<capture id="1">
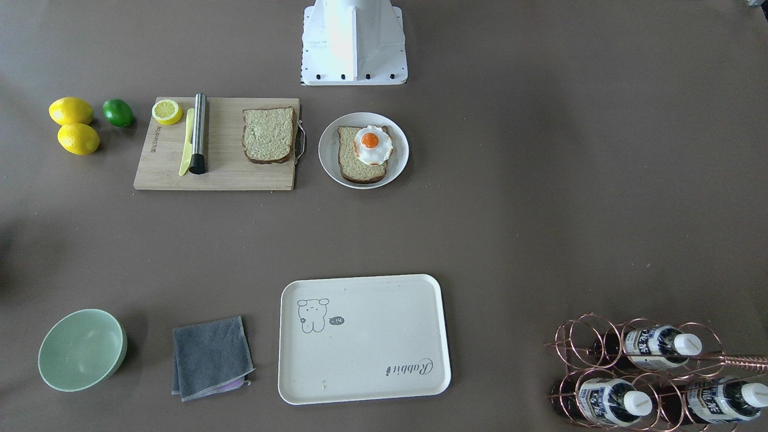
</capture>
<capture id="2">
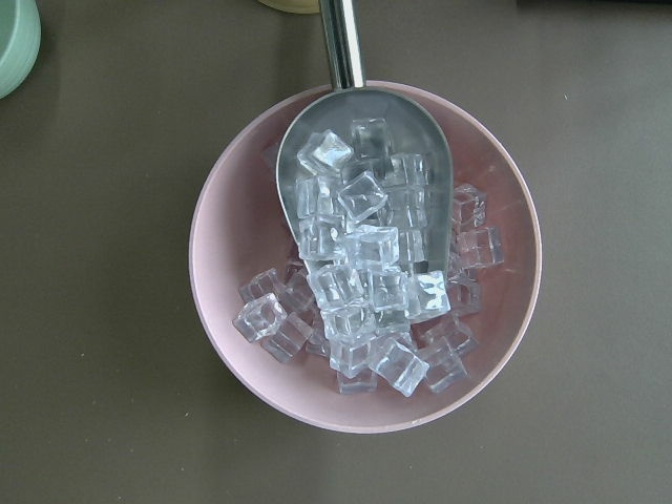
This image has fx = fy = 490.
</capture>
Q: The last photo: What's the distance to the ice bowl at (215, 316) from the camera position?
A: 29.2 centimetres
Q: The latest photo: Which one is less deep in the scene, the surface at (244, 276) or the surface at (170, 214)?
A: the surface at (244, 276)
